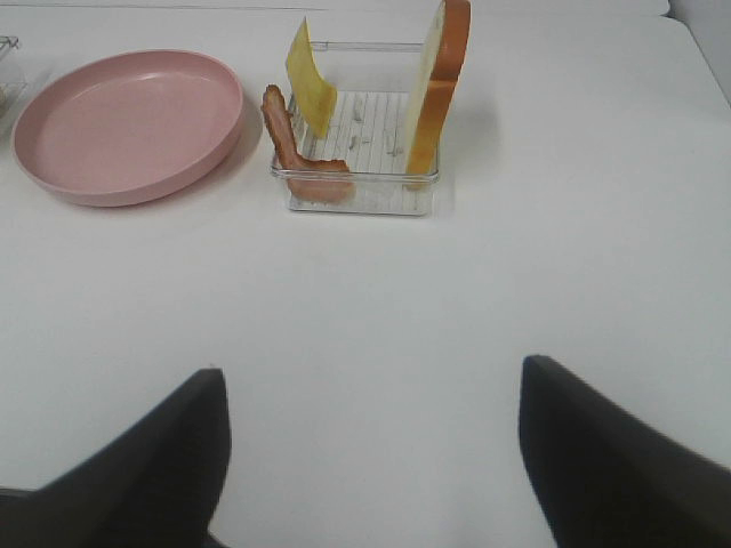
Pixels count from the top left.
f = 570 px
**Is the point at column 637, row 53 further back in the scene than the point at column 29, row 186?**
yep

**Is the point at column 103, row 531 further back in the scene than the cheese at column 312, row 81?**
nope

**Is the point at column 424, row 346 further back in the scene than the point at column 613, row 146?**
nope

**Is the point at column 506, row 81 further back in the scene than the point at column 306, row 162?**
yep

**Let me check the distance from the point at column 103, row 531 to the point at column 306, row 162. Answer in inches. Leave out the unit.**
16.6

